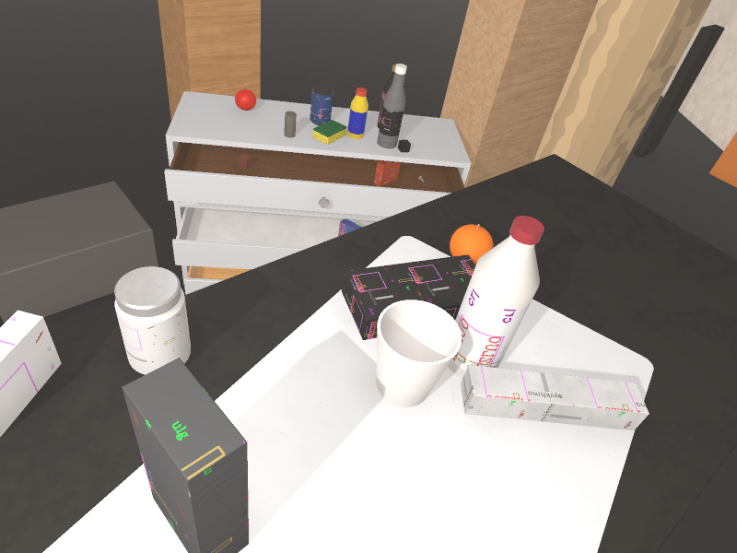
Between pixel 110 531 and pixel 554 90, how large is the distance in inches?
73.98

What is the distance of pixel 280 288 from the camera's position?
2.273 feet

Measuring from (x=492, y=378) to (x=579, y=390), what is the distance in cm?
10.0

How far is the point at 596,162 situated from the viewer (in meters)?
1.893

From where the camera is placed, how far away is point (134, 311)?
1.635 ft

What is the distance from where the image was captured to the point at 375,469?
0.526 m

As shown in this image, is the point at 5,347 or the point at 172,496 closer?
the point at 172,496

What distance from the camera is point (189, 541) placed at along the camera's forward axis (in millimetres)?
414

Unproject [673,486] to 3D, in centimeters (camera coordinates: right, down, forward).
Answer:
(32.5, 22.3, 56.2)

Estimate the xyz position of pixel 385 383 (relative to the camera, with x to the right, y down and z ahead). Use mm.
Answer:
(18, 116, 568)

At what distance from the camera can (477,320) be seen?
0.566 meters

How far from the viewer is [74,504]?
46.1cm

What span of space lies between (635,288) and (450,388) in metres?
0.381

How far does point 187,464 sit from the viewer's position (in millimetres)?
327

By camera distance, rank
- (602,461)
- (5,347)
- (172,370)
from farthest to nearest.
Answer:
1. (602,461)
2. (5,347)
3. (172,370)

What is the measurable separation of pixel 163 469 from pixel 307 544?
166 mm

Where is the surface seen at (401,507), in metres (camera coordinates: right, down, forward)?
(0.031, 0.219, 0.501)

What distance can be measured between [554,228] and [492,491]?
1.671 ft

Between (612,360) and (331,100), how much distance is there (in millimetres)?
1146

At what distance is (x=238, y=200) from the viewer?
1402 mm

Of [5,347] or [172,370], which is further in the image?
[5,347]

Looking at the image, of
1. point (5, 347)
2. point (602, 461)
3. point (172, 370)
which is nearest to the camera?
point (172, 370)
